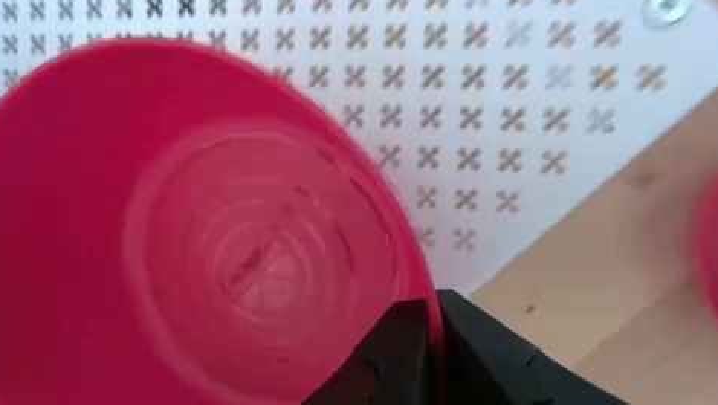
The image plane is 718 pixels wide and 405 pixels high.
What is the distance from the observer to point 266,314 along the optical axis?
0.476 feet

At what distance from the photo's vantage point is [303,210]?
138 mm

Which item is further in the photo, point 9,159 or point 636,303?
point 636,303

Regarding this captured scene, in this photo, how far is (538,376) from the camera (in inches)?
2.54

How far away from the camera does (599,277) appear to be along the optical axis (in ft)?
0.84

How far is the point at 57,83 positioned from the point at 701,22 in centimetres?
15.8

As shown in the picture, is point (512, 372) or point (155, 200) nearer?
point (512, 372)

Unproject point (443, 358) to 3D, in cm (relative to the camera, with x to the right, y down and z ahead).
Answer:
(1.6, 3.0, 9.2)

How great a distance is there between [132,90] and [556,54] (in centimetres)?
10.9

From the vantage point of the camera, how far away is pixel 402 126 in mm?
142

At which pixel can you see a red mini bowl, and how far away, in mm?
(176, 260), 149 mm

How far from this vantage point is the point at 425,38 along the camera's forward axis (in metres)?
0.14

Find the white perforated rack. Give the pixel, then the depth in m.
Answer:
[543,78], 0.133 m

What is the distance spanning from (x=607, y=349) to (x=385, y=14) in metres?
0.21

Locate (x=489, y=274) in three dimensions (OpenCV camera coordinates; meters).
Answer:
(0.037, 0.020, 0.138)

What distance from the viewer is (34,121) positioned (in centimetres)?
12.2

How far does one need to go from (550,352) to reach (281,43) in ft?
0.70

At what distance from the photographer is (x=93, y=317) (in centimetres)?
14.4

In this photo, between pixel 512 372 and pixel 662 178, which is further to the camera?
pixel 662 178
